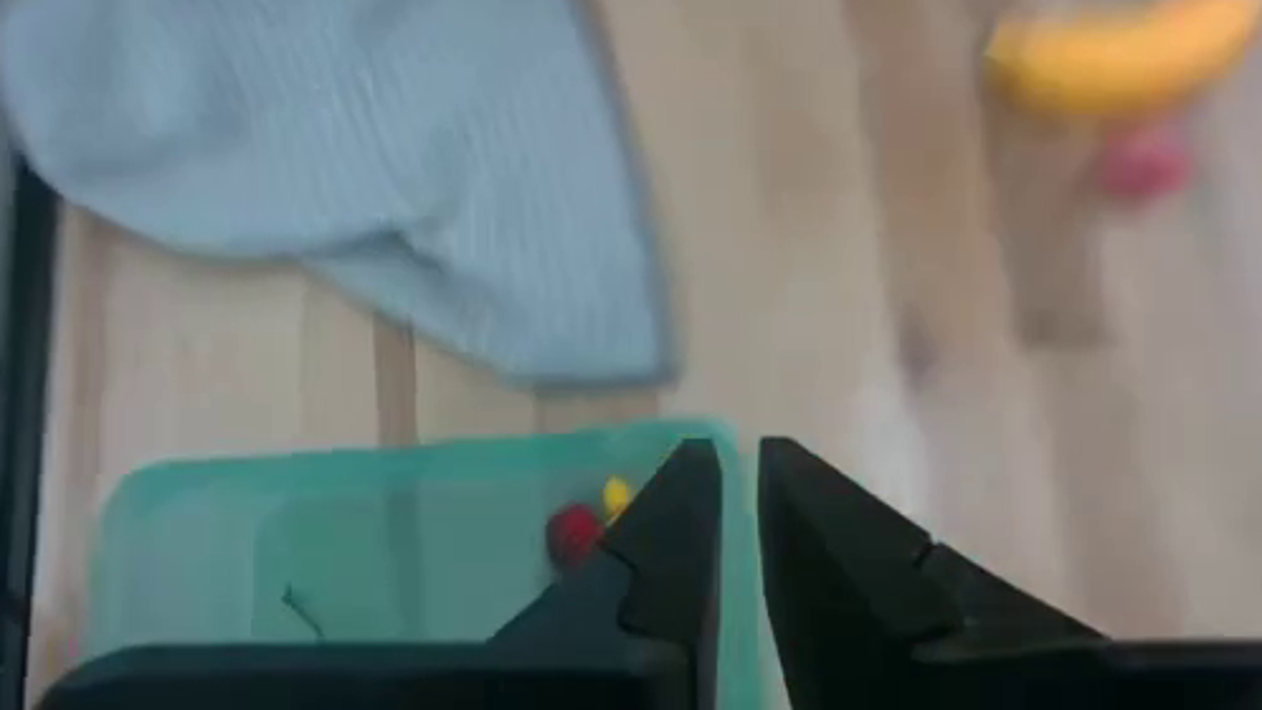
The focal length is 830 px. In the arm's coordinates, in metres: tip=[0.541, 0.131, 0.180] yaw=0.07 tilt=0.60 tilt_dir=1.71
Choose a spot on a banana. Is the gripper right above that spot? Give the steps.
Banana: at (1116, 64)
Going straight down, the gripper lands at: (714, 506)
Gap right in the picture: about 0.146 m
Gap up in the picture: about 0.154 m
Picture right, in the arm's axes = (cos(yaw), sin(yaw)) = (cos(0.07), sin(0.07)) = (0.998, 0.070)
Picture up, in the arm's axes = (-sin(yaw), cos(yaw)) = (-0.070, 0.998)
Move = gap right * picture right + gap up * picture up = 0.146 * (0.998, 0.070) + 0.154 * (-0.070, 0.998) = (0.135, 0.164) m
Target = tip + move = (0.541, 0.131) + (0.135, 0.164) = (0.676, 0.295) m
Length of the move = sqrt(0.135^2 + 0.164^2) = 0.212 m
Lined up (within 0.02 m)? 0.212 >= 0.02, so no
